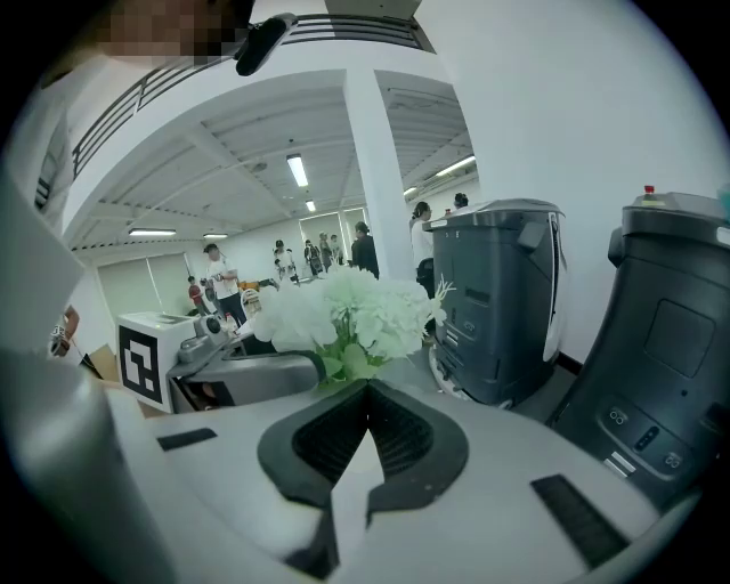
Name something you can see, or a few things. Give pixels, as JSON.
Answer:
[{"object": "flowers", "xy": [354, 314]}]

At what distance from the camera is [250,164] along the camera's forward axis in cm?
200.5

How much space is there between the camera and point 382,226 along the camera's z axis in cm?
109.7

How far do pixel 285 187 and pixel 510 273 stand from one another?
442.0 centimetres

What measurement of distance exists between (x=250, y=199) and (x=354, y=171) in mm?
2483

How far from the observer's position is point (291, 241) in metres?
4.457

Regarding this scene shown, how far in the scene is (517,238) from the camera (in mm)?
476

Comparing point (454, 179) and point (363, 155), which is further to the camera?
point (454, 179)

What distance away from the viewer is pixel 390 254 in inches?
45.54

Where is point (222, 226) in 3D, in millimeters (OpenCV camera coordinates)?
(-4171, -1937, 3972)

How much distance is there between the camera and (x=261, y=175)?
247.5cm

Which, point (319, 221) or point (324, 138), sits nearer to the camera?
point (324, 138)

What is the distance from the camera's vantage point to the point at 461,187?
4.006 m

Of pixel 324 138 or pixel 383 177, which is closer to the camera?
pixel 383 177

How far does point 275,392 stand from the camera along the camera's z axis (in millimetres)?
90

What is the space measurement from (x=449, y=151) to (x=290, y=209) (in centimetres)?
410.5

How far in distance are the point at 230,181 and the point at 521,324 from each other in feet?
13.261

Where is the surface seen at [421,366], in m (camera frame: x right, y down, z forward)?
(0.425, 0.574, 1.255)
